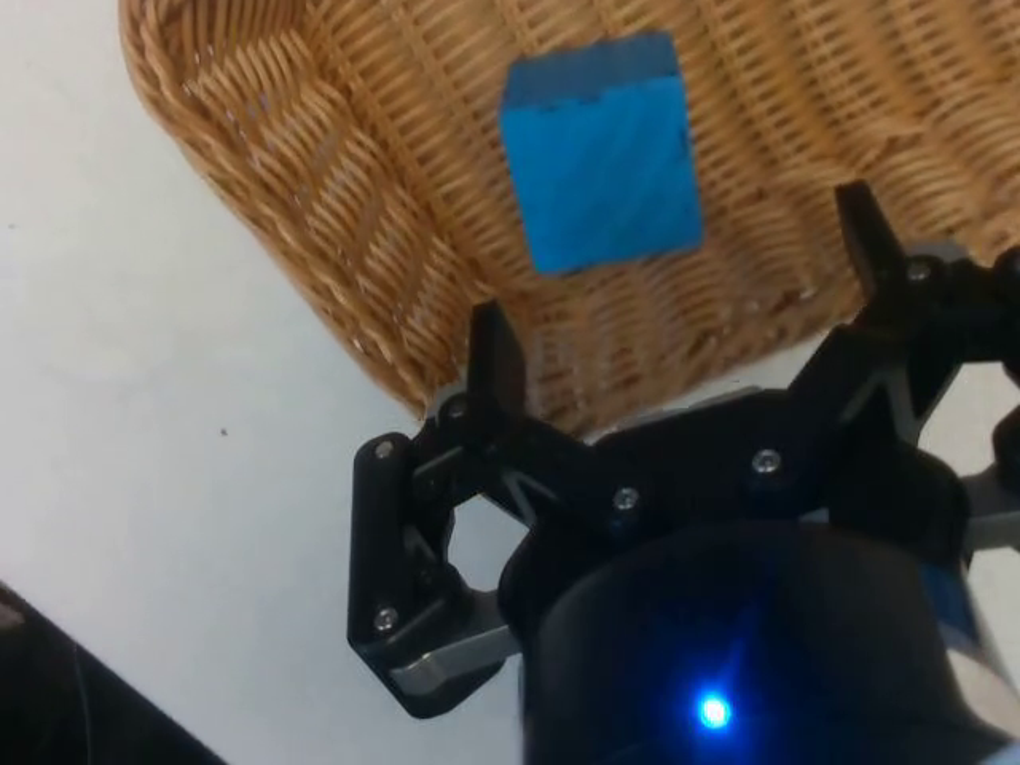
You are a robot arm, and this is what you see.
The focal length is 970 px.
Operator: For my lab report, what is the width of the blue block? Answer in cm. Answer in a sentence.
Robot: It measures about 4.9 centimeters.
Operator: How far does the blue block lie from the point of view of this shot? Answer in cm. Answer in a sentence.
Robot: I'd estimate 25.9 centimeters.
